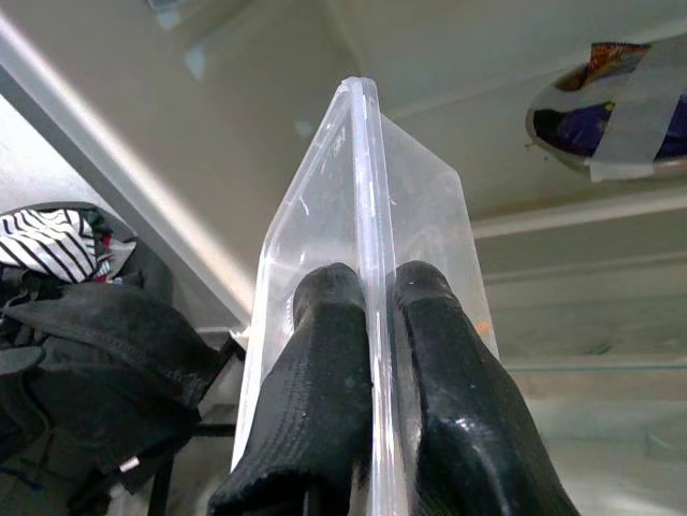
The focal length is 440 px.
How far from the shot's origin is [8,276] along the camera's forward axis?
0.742 meters

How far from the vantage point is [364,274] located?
0.308 ft

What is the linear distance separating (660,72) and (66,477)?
1257mm

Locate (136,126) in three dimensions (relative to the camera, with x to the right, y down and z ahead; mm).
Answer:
(-118, -74, 244)

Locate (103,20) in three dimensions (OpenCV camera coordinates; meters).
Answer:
(-0.131, -0.128, 0.232)

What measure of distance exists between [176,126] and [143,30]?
56mm

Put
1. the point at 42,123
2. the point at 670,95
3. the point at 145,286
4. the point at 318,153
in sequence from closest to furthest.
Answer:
the point at 318,153, the point at 42,123, the point at 670,95, the point at 145,286

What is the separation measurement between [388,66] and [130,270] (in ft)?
2.329

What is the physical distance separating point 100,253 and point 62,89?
2.558 feet

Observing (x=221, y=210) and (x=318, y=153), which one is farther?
(x=221, y=210)

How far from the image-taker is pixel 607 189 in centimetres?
26.6

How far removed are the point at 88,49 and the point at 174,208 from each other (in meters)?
0.092

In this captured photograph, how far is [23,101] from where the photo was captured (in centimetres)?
20.5

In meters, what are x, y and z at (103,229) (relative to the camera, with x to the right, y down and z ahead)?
(-0.522, -0.058, 0.929)

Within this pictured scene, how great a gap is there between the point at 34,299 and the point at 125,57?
688mm

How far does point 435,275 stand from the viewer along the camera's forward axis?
9.1 centimetres

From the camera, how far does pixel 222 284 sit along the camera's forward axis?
0.955 feet

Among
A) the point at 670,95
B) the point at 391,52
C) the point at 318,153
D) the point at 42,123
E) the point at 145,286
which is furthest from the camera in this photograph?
the point at 145,286

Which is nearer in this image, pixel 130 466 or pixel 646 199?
pixel 646 199

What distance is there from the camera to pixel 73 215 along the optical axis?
2.868ft

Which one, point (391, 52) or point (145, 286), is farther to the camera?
point (145, 286)

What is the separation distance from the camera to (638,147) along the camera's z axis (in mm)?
256

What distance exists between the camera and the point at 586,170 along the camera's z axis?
0.895ft
